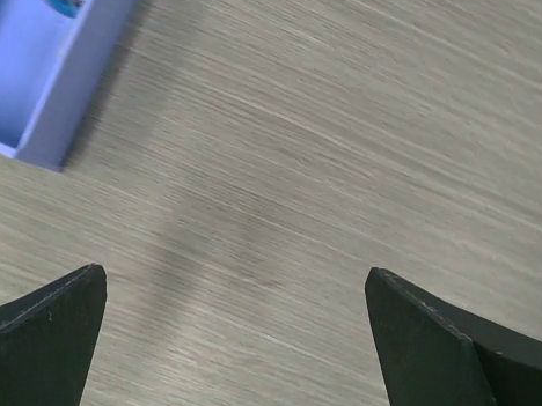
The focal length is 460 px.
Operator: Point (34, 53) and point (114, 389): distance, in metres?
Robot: 0.213 metres
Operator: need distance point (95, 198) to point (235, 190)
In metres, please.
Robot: 0.087 metres
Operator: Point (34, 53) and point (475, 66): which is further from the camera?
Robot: point (475, 66)
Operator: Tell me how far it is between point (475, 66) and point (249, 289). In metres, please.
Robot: 0.211 metres
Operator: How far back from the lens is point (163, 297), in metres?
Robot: 0.277 metres
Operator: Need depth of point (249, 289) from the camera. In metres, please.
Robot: 0.285 metres
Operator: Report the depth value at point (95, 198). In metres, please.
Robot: 0.274 metres
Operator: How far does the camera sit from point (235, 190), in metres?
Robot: 0.287 metres
